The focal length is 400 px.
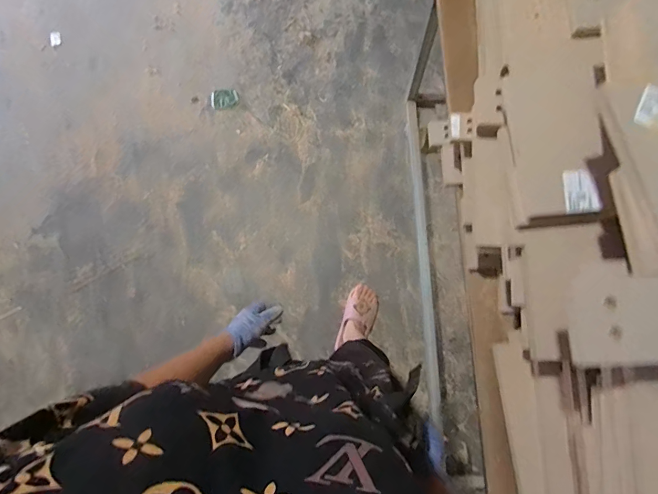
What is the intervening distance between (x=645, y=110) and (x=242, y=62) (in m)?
1.300

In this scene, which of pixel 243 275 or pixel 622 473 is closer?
pixel 622 473

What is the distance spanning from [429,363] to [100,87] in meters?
1.443

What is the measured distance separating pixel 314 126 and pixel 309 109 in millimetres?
68

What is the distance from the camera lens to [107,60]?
55.98 inches

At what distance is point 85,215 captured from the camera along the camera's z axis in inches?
53.15

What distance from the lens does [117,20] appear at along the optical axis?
1.451m

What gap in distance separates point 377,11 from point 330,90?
0.342 metres

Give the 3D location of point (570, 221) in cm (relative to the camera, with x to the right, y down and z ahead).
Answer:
(30.1, -3.1, 49.9)

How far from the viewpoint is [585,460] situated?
1.458ft

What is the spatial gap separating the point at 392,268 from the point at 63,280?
1.113 metres

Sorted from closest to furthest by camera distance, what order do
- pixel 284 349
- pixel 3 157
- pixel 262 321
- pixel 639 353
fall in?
pixel 639 353
pixel 284 349
pixel 262 321
pixel 3 157

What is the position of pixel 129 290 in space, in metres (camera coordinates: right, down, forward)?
(-0.673, 0.148, 1.330)

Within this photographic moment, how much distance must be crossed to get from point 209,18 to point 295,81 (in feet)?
1.323

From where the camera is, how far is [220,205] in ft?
4.375

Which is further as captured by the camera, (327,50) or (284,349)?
(327,50)

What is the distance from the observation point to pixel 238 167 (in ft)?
4.450

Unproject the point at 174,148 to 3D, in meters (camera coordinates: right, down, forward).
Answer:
(-0.539, -0.342, 1.370)

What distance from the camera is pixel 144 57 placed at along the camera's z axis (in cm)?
141.2

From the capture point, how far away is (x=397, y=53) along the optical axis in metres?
1.363

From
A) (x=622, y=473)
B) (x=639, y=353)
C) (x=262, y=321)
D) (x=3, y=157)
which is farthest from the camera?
(x=3, y=157)

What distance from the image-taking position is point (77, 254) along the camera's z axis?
134.5cm
